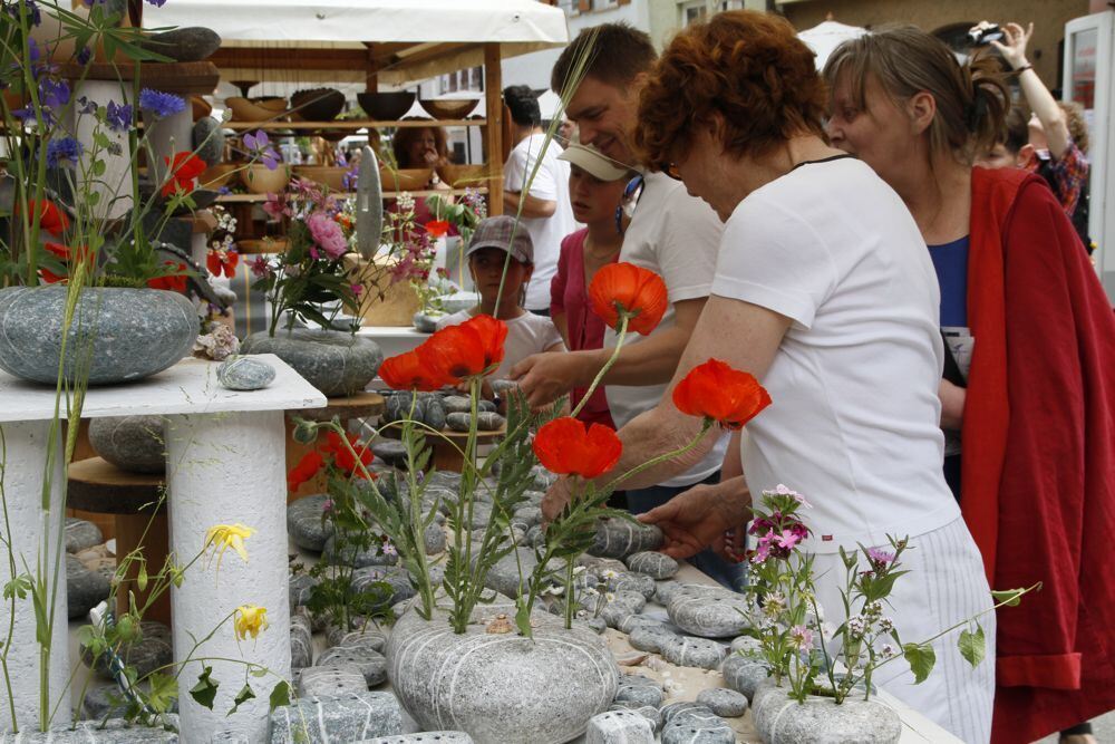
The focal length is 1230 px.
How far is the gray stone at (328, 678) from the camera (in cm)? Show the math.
Edge pixels: (297, 684), (365, 679)
Actual size ≈ 7.3 cm
Size in pixels = √((365 − 297)² + (684 − 679)²) = 68 px
Depth = focal length × actual size ÷ size in pixels = 1230 × 7.3 ÷ 68 = 132.0 cm
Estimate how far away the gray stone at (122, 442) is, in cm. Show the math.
Edge pixels: (89, 442), (165, 442)
Actual size ≈ 9.9 cm
Size in pixels = 165 − 89 = 76 px
Depth = focal length × actual size ÷ size in pixels = 1230 × 9.9 ÷ 76 = 160.2 cm
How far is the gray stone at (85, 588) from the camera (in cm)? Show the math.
Edge pixels: (73, 554), (73, 622)
Actual size ≈ 9.0 cm
Size in pixels = 622 − 554 = 68 px
Depth = focal length × actual size ÷ size in pixels = 1230 × 9.0 ÷ 68 = 162.8 cm
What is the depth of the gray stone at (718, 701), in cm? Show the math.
Edge pixels: (698, 693), (745, 712)
Actual size ≈ 5.4 cm
Size in pixels = √((745 − 698)² + (712 − 693)²) = 51 px
Depth = focal length × actual size ÷ size in pixels = 1230 × 5.4 ÷ 51 = 130.2 cm
